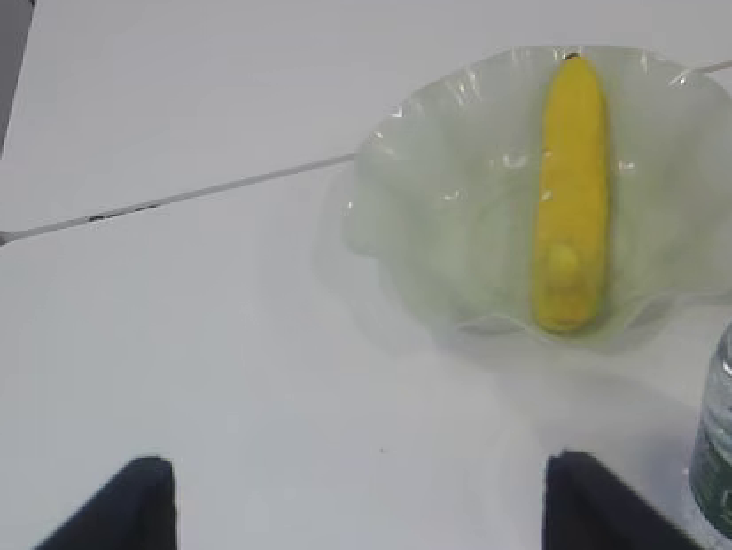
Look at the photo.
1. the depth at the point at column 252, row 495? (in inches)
17.2 in
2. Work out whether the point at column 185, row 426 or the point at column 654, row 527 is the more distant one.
the point at column 185, row 426
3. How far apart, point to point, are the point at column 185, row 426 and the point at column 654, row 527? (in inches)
15.8 in
